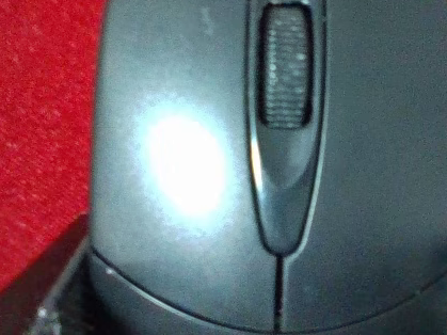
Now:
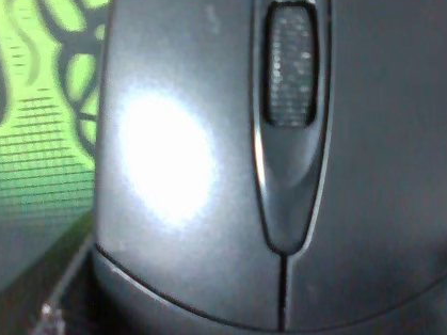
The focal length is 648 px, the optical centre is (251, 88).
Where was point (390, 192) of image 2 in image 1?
moved
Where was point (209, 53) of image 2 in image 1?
moved
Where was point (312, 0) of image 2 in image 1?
moved
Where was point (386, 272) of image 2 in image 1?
moved
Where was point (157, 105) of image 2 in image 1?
moved
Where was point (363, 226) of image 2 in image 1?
moved
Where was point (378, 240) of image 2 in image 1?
moved
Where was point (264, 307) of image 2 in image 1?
moved
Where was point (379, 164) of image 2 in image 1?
moved
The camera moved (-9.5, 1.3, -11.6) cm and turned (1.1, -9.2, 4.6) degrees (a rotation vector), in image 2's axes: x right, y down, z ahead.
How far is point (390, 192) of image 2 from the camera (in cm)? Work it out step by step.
In image 1: it moved, so can't triangulate
Estimated depth ≈ 9.7 cm
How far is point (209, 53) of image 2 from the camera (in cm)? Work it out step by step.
In image 1: it moved, so can't triangulate
Estimated depth ≈ 9.7 cm
